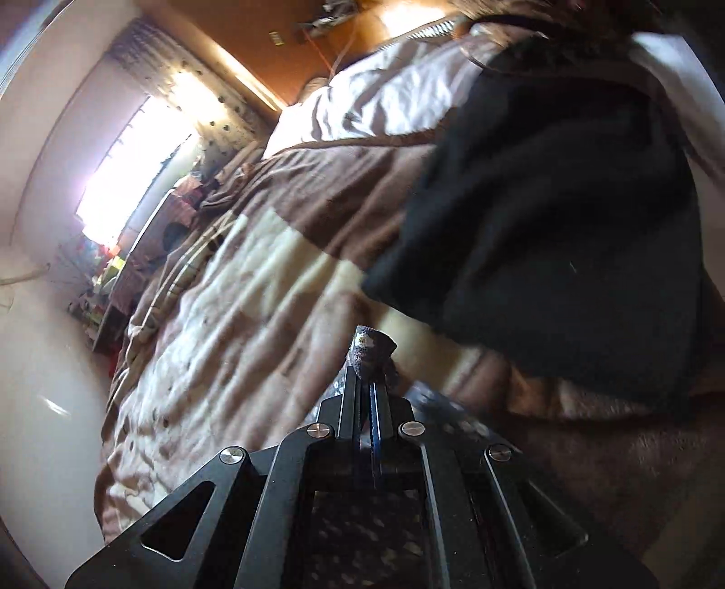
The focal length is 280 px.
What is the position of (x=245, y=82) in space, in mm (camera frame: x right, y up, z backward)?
(-631, 1204, -1056)

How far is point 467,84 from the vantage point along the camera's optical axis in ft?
0.933

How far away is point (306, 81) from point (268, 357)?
1312 mm

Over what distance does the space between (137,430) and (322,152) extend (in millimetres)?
961

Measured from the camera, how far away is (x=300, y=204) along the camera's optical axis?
21.95 inches

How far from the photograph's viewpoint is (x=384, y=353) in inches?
4.64

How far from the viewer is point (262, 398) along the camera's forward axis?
1.107ft

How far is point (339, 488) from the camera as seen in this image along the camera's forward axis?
6.7 cm

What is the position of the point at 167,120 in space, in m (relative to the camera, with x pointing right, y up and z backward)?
(-1.403, 1.327, -1.312)

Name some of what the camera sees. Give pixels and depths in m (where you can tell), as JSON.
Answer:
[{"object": "bright window", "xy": [135, 153]}, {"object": "blanket", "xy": [236, 326], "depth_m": 0.451}, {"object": "pants", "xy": [369, 346], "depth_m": 0.117}, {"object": "black garment", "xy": [557, 212], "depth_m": 0.121}]

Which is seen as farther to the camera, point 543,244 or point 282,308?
point 282,308

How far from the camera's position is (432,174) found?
20.7cm

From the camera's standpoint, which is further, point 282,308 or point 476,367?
point 282,308

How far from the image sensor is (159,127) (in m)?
1.314

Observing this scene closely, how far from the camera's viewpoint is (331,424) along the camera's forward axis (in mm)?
88

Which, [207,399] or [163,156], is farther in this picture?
[163,156]

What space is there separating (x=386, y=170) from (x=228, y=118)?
177.0cm

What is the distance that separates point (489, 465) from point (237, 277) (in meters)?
0.610
